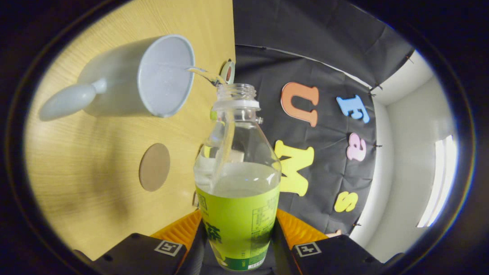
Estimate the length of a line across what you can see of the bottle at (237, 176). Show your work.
Real span ≈ 5.7 cm
Endpoints: (195, 182), (280, 171)
Span in pixels = √((280 − 195)² + (182 − 171)²) = 86 px
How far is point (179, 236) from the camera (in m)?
0.080
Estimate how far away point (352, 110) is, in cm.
89.8
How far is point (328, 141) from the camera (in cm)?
88.4
